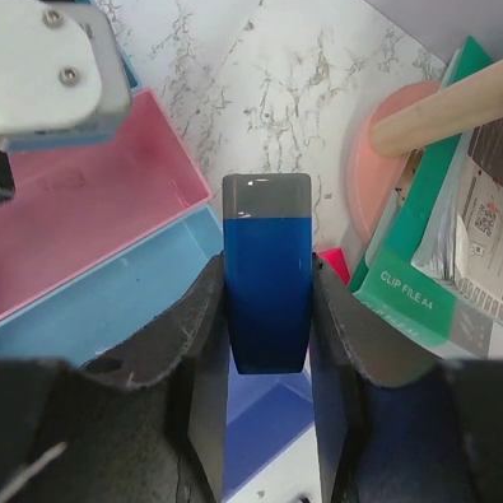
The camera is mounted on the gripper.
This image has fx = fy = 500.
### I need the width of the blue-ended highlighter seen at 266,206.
approx. 21 mm

